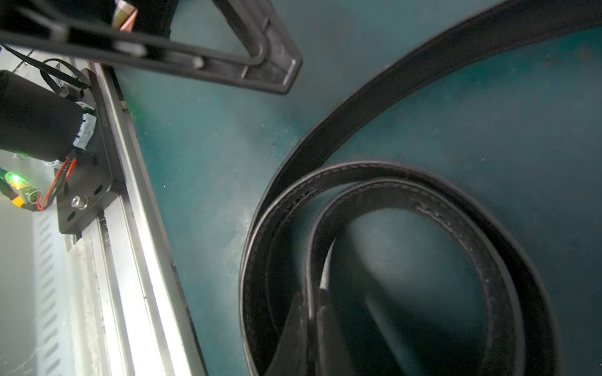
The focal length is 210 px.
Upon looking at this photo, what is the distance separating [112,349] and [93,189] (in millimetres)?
125

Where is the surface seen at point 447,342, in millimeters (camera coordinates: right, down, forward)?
(66, 67, 96)

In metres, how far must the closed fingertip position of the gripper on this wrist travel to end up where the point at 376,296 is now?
0.039

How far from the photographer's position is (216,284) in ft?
0.469

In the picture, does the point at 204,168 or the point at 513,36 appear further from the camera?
the point at 204,168

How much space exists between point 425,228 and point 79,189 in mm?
286

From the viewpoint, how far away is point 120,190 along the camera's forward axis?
191 millimetres

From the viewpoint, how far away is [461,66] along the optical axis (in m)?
0.119

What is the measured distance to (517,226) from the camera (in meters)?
0.098

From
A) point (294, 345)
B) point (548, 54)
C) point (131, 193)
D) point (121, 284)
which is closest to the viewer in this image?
point (294, 345)

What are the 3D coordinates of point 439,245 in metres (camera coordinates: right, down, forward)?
(0.067, 0.028, 0.105)

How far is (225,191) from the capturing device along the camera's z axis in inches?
6.32

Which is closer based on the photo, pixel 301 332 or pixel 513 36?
pixel 301 332

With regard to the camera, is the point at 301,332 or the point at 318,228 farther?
the point at 318,228

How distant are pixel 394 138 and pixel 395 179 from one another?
3.3 cm

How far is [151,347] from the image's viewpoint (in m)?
0.142

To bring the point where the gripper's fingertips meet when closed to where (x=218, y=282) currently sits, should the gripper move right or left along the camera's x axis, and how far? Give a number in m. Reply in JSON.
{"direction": "left", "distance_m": 0.058}

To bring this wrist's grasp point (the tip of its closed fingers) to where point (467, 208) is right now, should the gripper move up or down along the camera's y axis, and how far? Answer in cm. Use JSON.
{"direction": "up", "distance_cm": 4.1}

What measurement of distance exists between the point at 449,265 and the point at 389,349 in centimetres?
4.8

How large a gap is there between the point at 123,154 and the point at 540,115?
307mm

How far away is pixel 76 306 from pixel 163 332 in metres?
0.095

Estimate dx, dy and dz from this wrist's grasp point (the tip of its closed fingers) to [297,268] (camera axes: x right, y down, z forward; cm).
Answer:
(-0.5, -0.4, 2.9)

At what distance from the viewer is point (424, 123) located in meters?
0.120

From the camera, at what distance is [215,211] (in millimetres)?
159

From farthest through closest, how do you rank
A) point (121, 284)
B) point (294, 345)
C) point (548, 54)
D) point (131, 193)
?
point (131, 193)
point (121, 284)
point (548, 54)
point (294, 345)

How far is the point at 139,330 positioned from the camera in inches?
5.86

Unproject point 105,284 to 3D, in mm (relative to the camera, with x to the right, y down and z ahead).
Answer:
(-161, 76, 171)
